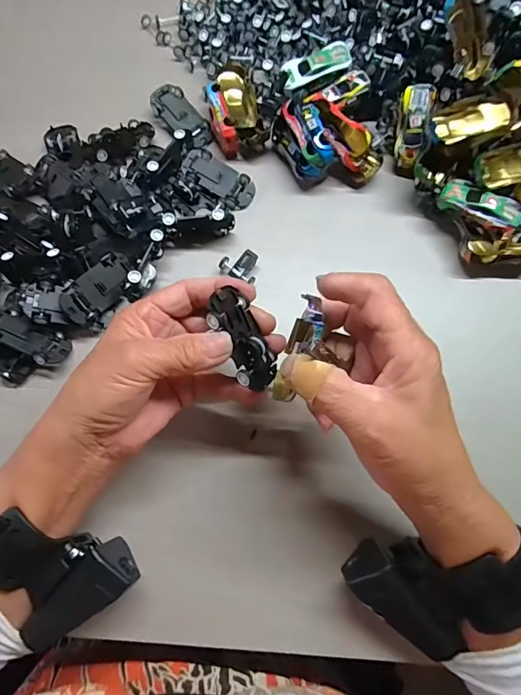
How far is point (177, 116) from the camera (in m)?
0.372
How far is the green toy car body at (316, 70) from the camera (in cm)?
37.1
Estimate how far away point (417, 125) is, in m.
0.338
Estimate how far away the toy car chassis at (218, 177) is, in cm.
35.8
